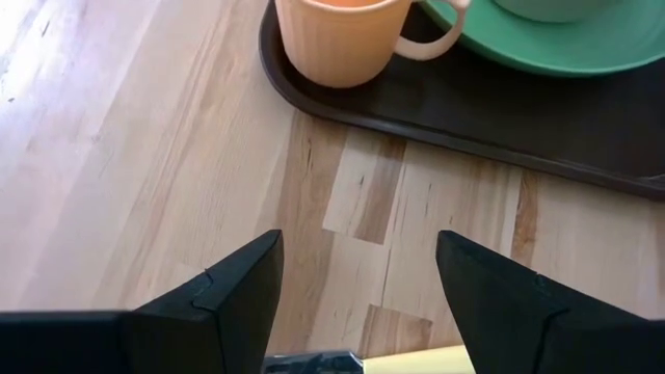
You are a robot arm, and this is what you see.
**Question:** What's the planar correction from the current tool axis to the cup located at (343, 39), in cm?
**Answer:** 1 left, then 7 up

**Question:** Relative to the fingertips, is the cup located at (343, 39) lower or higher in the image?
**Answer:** higher

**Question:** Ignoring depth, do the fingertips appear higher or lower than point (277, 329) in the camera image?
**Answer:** higher

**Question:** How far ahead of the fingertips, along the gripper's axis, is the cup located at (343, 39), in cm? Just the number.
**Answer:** 11

